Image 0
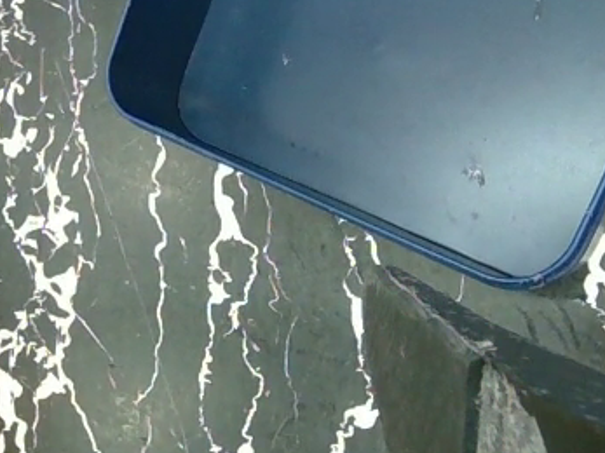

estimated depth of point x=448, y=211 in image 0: 0.296 m
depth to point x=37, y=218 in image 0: 0.378 m
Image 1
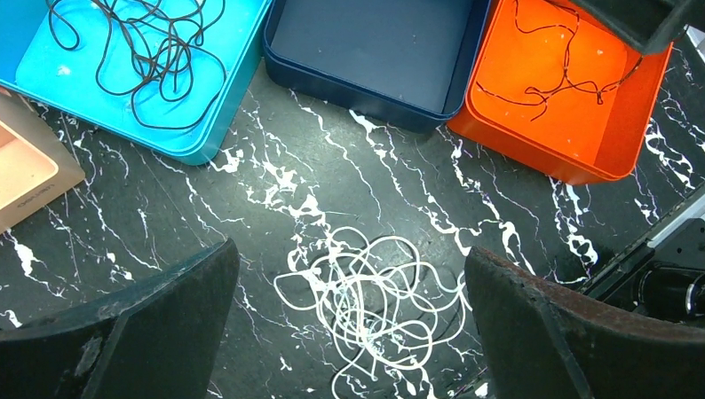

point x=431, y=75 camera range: 0.397 m
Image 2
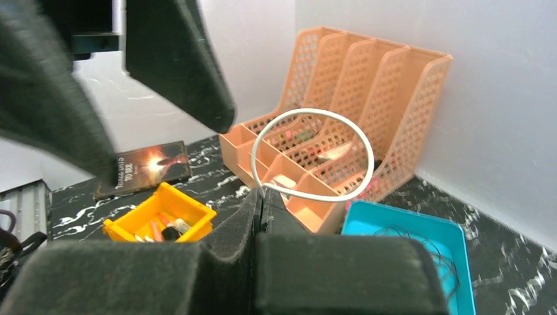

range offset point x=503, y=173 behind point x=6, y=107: 0.437 m
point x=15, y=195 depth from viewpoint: 0.630 m
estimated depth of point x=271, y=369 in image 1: 0.357 m
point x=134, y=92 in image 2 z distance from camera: 0.683 m
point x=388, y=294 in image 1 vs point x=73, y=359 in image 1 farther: Point x=388, y=294 in image 1
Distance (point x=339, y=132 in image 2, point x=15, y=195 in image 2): 0.751 m
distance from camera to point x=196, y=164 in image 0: 0.342 m
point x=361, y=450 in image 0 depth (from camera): 0.310 m
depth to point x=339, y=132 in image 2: 0.682 m
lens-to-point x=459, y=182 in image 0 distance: 0.294 m
